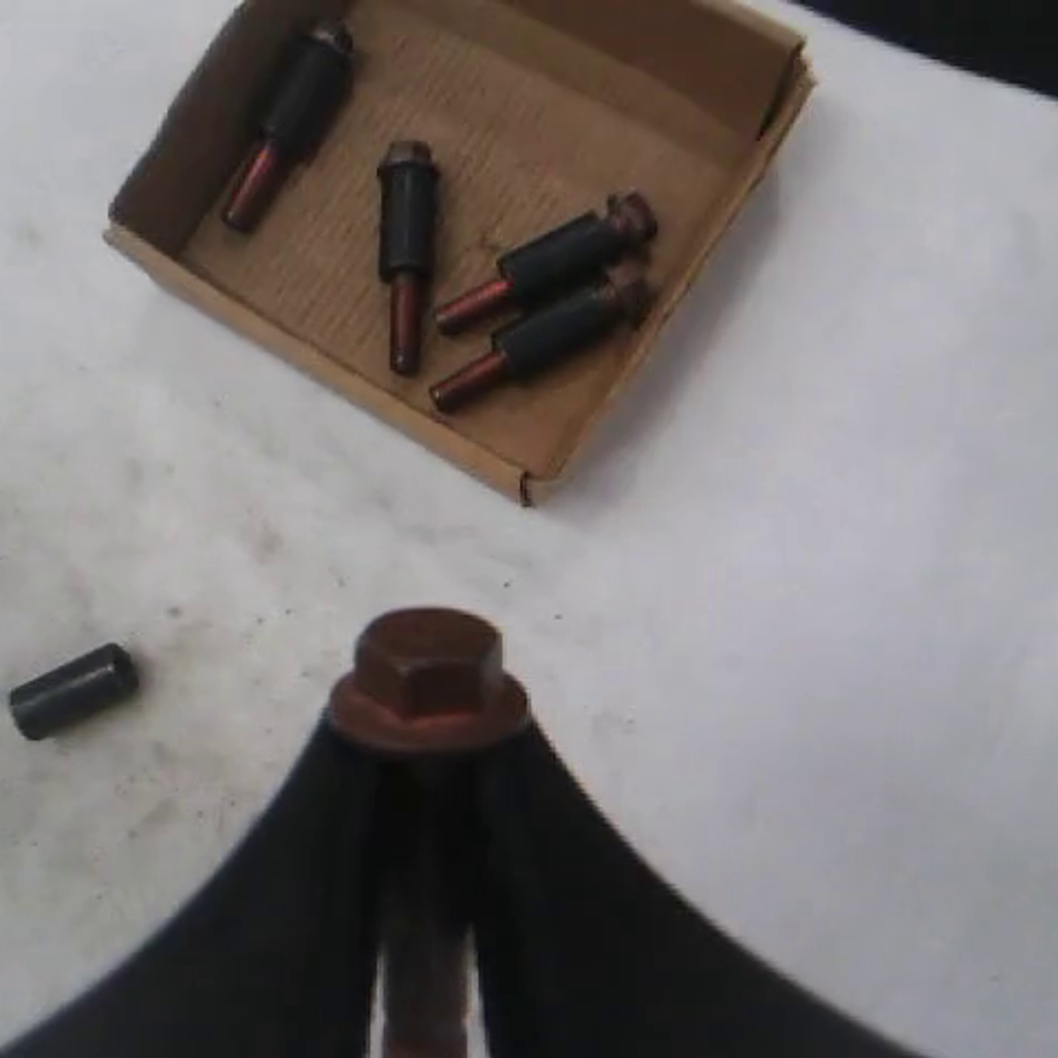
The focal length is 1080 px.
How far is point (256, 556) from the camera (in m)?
0.36
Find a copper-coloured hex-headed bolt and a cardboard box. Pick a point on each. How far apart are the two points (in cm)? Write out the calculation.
Copper-coloured hex-headed bolt: pixel (560, 258), depth ≈ 35.4 cm
Cardboard box: pixel (549, 104), depth ≈ 38.5 cm
Gap across the image ≈ 6.1 cm
Depth gap = 38.5 − 35.4 = 3.1 cm
Straight-line distance = √(gap across the image² + depth gap²) = √(6.1² + 3.1²) = 6.8 cm
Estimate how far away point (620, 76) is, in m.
0.37
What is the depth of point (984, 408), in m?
0.34
